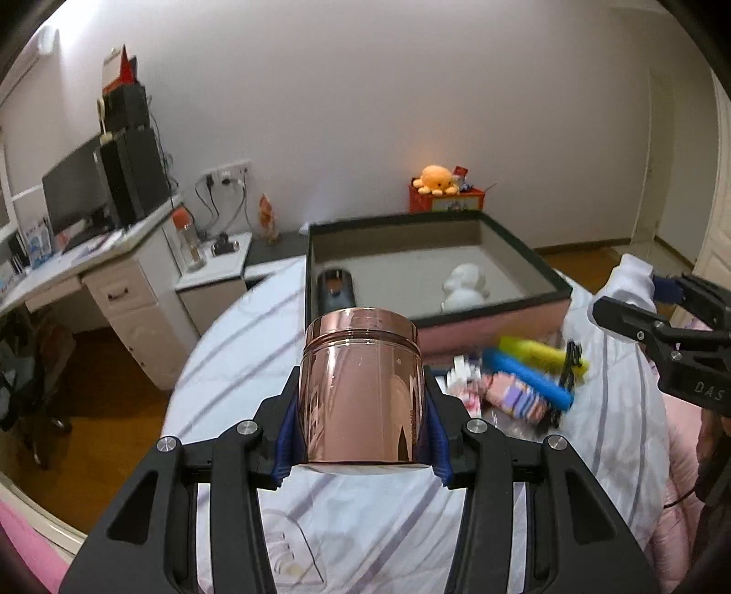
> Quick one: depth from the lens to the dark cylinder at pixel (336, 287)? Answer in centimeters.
About 34.0 cm.
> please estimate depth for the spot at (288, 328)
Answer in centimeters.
About 31.3 cm.
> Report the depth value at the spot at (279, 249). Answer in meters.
About 1.172 m.
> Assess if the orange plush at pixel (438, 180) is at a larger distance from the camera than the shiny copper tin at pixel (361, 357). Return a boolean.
True
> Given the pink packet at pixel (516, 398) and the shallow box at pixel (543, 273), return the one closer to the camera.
The pink packet.
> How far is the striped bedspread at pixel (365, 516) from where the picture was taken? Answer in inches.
About 6.0 in.
